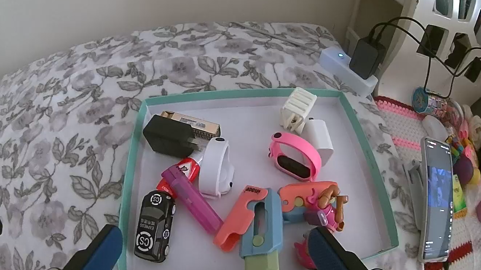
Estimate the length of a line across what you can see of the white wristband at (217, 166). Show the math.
True size ≈ 6.2 cm
Endpoints: (213, 197), (221, 138)
Apparent size = sqrt((221 - 213)^2 + (197 - 138)^2) = 60 px
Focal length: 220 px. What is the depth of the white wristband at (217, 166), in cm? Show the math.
Distance = focal length * true size / apparent size = 220 * 6.2 / 60 = 22.7 cm
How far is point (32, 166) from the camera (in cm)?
29.1
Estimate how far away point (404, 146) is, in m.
0.28
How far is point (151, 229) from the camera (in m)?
0.20
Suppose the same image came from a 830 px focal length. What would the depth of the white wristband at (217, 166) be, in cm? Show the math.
Distance = focal length * true size / apparent size = 830 * 6.2 / 60 = 85.8 cm
